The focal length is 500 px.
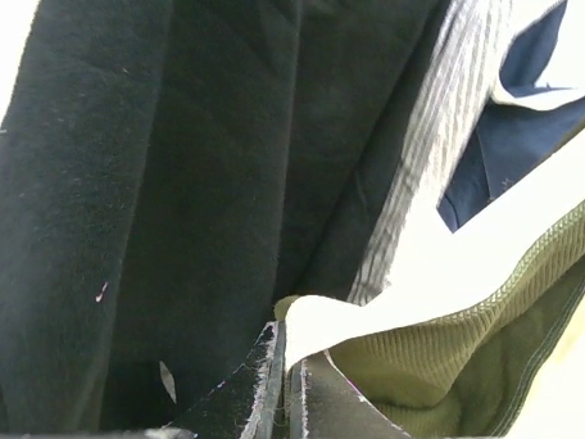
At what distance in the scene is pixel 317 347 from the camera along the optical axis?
0.116 metres

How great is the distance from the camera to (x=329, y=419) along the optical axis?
0.077 m

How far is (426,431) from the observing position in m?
0.180

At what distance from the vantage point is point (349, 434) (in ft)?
0.231

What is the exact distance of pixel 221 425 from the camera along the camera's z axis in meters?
0.077
